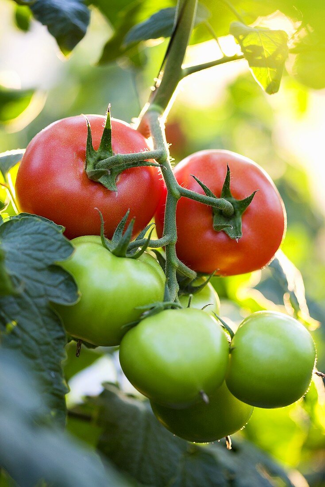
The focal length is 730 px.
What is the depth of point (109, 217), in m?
0.389
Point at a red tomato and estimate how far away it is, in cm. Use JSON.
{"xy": [71, 182], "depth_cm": 38.4}
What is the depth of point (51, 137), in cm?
39.5
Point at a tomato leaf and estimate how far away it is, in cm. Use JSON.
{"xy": [160, 25], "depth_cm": 50.2}
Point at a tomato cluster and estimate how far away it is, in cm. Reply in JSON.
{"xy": [135, 288], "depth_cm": 34.5}
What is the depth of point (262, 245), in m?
0.433
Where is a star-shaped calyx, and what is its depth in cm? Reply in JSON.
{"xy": [101, 156], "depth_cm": 38.2}
